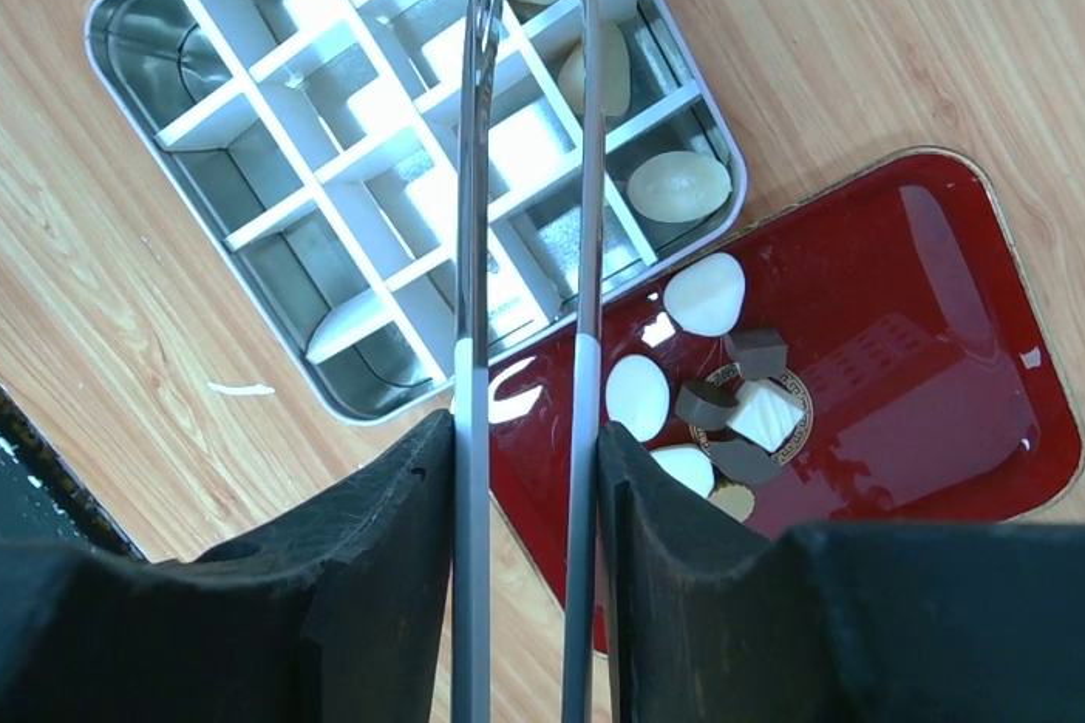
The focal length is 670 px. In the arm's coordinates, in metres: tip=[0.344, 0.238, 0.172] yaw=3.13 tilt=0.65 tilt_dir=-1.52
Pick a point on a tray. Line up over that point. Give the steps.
Tray: at (283, 81)
Spot straight below the gripper: (554, 338)
Error right in the image ~ -0.107 m
Error up in the image ~ 0.097 m
Image right, in the arm's axes = (cos(yaw), sin(yaw)) = (cos(3.13), sin(3.13)) = (-1.000, 0.012)
Image up, in the arm's axes = (-sin(yaw), cos(yaw)) = (-0.012, -1.000)
Move = error right * image right + error up * image up = -0.107 * (-1.000, 0.012) + 0.097 * (-0.012, -1.000) = (0.106, -0.098) m
Target = tip + move = (0.344, 0.238) + (0.106, -0.098) = (0.450, 0.140) m
Length of the move = sqrt(0.106**2 + (-0.098)**2) = 0.144 m
Lined up before moving (within 0.02 m)? 0.144 >= 0.02, so no
